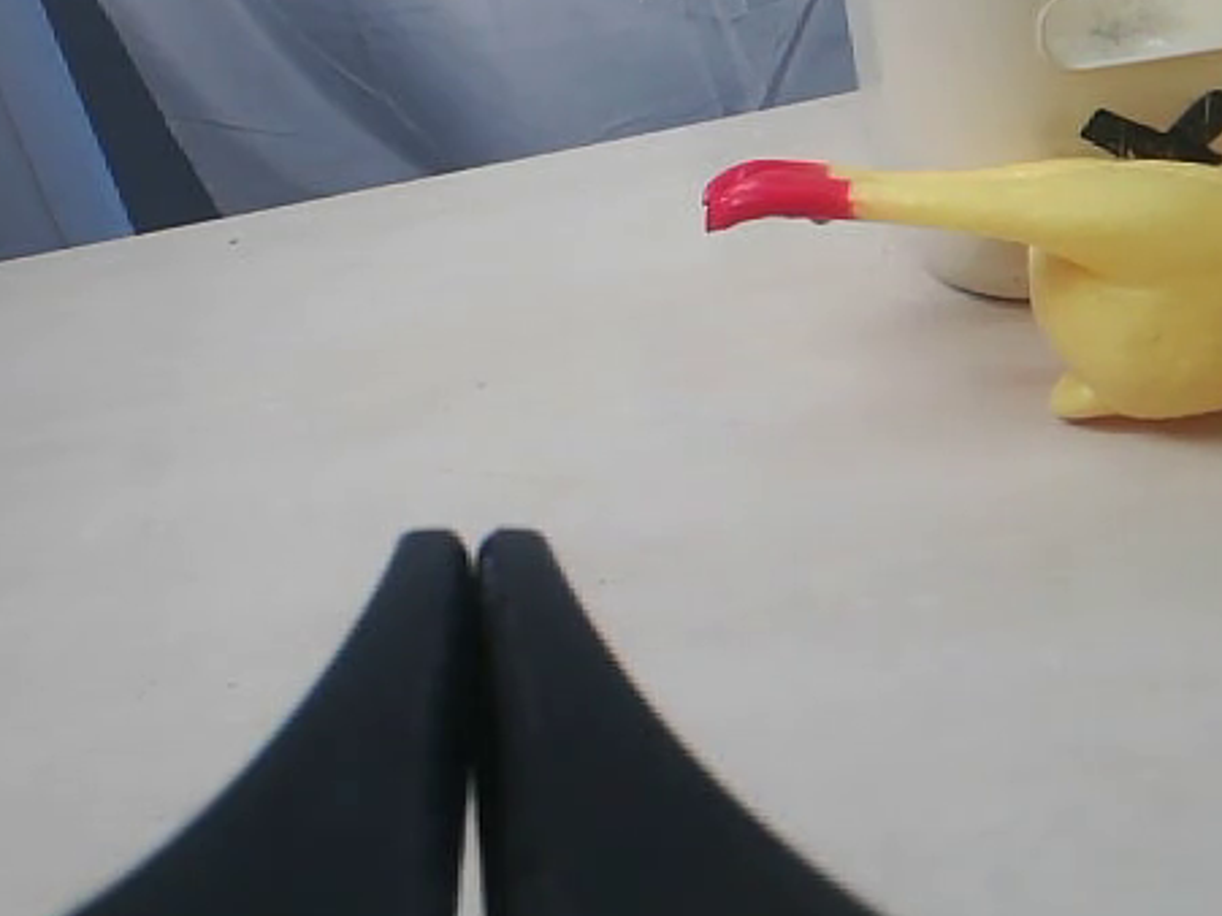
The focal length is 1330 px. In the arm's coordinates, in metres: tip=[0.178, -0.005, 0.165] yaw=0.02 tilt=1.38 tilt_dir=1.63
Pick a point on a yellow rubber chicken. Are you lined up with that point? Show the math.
Yellow rubber chicken: pixel (1180, 275)
Where the gripper would land, going straight down: below the picture
Gap right in the picture ~ 0.175 m
Gap up in the picture ~ 0.239 m
Picture right, in the arm's axes = (cos(yaw), sin(yaw)) = (cos(0.02), sin(0.02)) = (1.000, 0.020)
Picture up, in the arm's axes = (-sin(yaw), cos(yaw)) = (-0.020, 1.000)
Move = gap right * picture right + gap up * picture up = 0.175 * (1.000, 0.020) + 0.239 * (-0.020, 1.000) = (0.170, 0.242) m
New position = tip + move = (0.178, -0.005) + (0.170, 0.242) = (0.348, 0.237) m
Distance to move = sqrt(0.170**2 + 0.242**2) = 0.296 m
Lined up (within 0.02 m)? 0.296 >= 0.02, so no
